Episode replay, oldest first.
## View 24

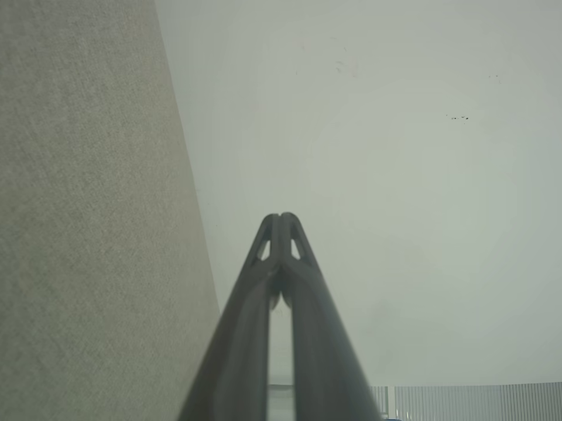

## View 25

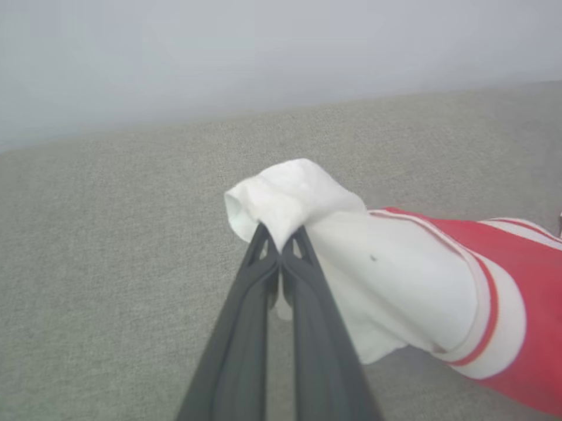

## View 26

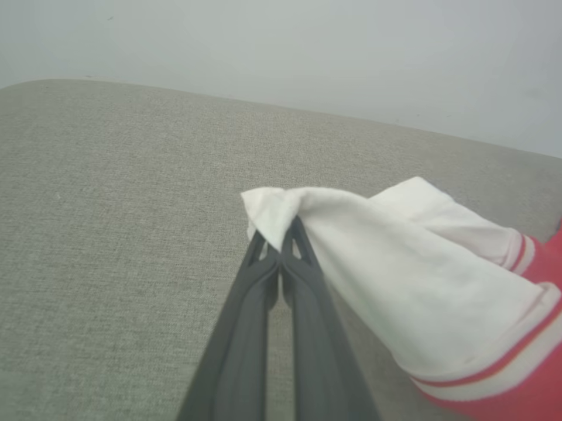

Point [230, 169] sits 0.27 m from the camera.
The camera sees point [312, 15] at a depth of 0.48 m.
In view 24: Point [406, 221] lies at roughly 0.64 m from the camera.
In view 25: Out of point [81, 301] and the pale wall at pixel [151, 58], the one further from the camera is the pale wall at pixel [151, 58].
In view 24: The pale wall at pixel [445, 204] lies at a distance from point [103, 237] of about 0.63 m.
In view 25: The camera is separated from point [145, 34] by 0.37 m.
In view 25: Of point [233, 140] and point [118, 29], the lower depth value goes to point [233, 140].
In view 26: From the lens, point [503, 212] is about 0.29 m away.
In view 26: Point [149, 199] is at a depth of 0.22 m.
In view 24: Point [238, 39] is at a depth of 0.49 m.
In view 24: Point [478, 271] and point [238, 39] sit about 0.75 m from each other.
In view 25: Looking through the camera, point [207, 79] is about 0.44 m away.
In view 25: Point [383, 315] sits 0.12 m from the camera.
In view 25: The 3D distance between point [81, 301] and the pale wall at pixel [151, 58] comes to 0.34 m.
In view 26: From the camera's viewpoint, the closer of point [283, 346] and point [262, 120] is point [283, 346].
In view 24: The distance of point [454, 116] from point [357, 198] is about 0.25 m.
